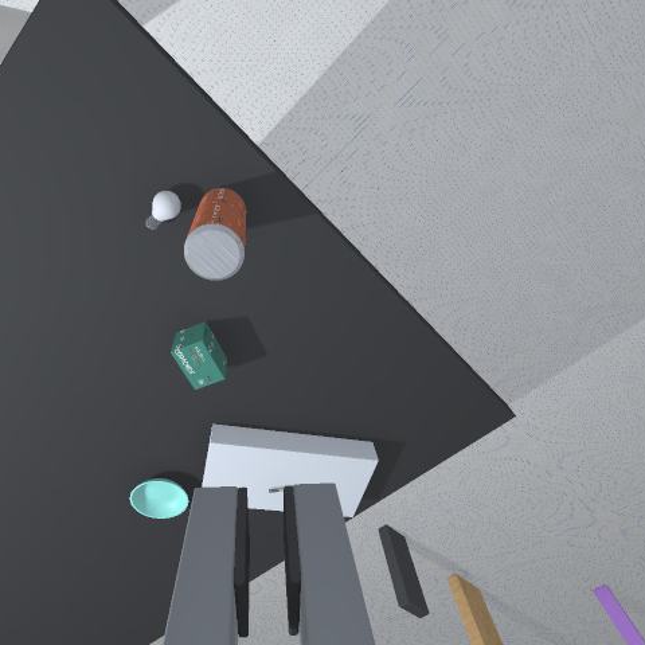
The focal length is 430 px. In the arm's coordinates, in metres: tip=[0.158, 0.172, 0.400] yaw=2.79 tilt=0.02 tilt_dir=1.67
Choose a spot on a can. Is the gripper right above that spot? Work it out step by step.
Can: at (217, 235)
Where the gripper would land: (255, 156)
Gap right in the image ≈ -0.035 m
Gap up in the image ≈ -0.042 m
Image right, in the arm's axes = (cos(yaw), sin(yaw)) = (cos(2.79), sin(2.79)) = (-0.939, 0.344)
Image up, in the arm's axes = (-sin(yaw), cos(yaw)) = (-0.344, -0.939)
Move = gap right × image right + gap up × image up = -0.035 × (-0.939, 0.344) + (-0.042) × (-0.344, -0.939) = (0.047, 0.027) m
Target = tip + move = (0.158, 0.172) + (0.047, 0.027) = (0.205, 0.199) m
Distance to move = √(0.047² + 0.027²) = 0.054 m
Lined up (within 0.02 m)? 0.054 ≥ 0.02, so no
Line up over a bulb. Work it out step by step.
Bulb: at (163, 208)
Where the gripper would land: (255, 156)
Gap right in the image ≈ -0.099 m
Gap up in the image ≈ -0.047 m
Image right, in the arm's axes = (cos(yaw), sin(yaw)) = (cos(2.79), sin(2.79)) = (-0.939, 0.344)
Image up, in the arm's axes = (-sin(yaw), cos(yaw)) = (-0.344, -0.939)
Move = gap right × image right + gap up × image up = -0.099 × (-0.939, 0.344) + (-0.047) × (-0.344, -0.939) = (0.109, 0.010) m
Target = tip + move = (0.158, 0.172) + (0.109, 0.010) = (0.267, 0.182) m
Distance to move = √(0.109² + 0.010²) = 0.109 m
Lined up before moving (within 0.02 m)? 0.109 ≥ 0.02, so no
